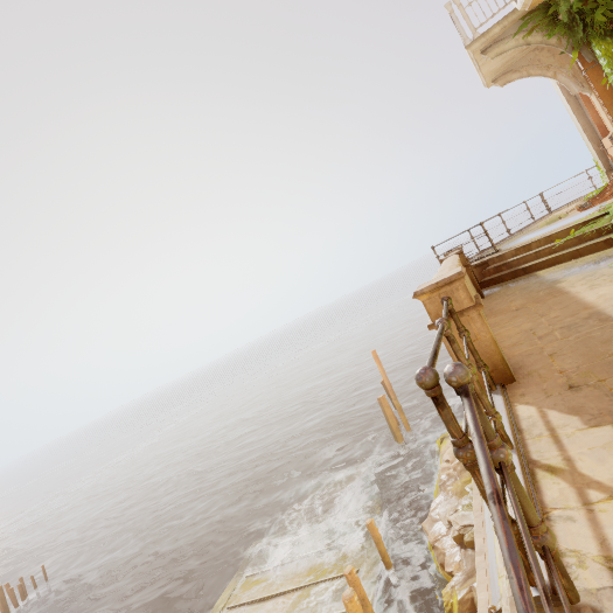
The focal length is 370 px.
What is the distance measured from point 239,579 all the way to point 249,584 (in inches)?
32.6

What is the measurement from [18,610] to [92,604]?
265 inches

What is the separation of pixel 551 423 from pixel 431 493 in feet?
55.5

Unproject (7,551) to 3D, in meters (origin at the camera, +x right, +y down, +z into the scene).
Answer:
(-35.46, 28.92, 46.15)

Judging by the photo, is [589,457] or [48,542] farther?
[48,542]

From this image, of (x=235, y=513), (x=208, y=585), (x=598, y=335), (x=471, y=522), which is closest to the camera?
(x=598, y=335)

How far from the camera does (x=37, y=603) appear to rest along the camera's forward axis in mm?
27424

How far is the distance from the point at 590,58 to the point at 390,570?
15167 millimetres

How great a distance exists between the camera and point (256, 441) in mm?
39976

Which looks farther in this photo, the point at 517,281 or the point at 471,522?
the point at 471,522

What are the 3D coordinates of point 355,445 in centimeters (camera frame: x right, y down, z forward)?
(343, 959, 2662)

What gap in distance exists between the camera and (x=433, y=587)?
12.7m

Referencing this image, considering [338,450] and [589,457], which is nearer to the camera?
[589,457]

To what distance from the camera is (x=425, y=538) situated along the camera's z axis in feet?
46.9

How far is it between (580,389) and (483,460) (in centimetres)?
238

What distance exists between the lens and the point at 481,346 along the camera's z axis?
3.72 m

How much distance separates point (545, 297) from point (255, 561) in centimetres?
1760

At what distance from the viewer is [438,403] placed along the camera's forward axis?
1651 millimetres

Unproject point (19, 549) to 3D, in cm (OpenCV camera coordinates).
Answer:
(-3347, 2814, 4532)

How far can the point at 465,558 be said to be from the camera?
10.2 m

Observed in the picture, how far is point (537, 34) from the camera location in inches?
303

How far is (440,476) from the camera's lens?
13.9 metres

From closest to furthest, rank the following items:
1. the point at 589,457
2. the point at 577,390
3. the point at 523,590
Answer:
the point at 523,590, the point at 589,457, the point at 577,390
